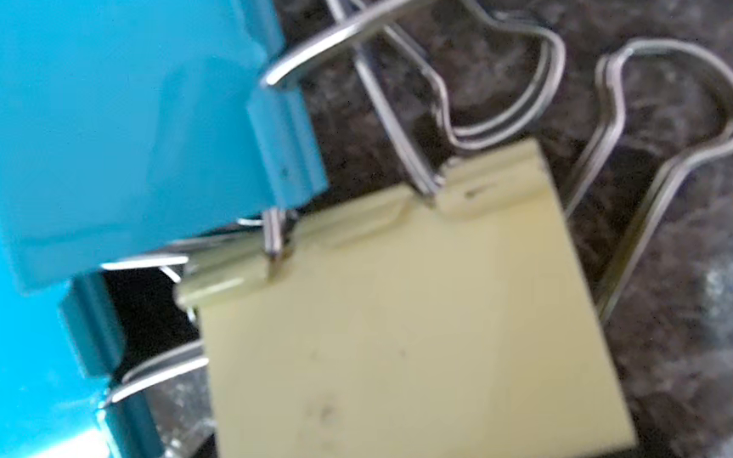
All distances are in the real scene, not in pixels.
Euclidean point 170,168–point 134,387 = 4.7 centimeters
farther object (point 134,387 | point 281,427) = Point 134,387
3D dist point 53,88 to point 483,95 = 5.5 centimeters
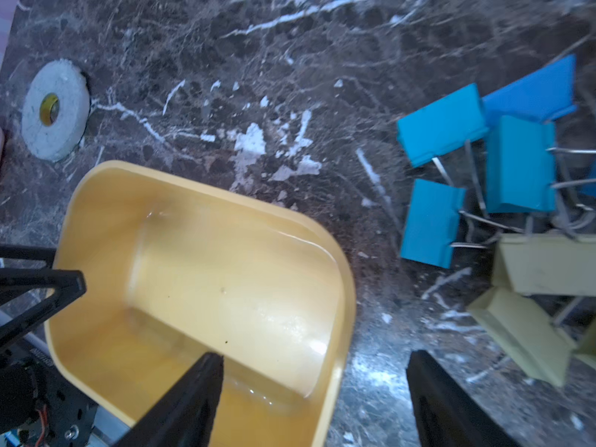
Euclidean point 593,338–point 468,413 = 15.1 centimeters
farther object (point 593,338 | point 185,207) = Point 185,207
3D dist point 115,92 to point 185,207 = 17.8 centimeters
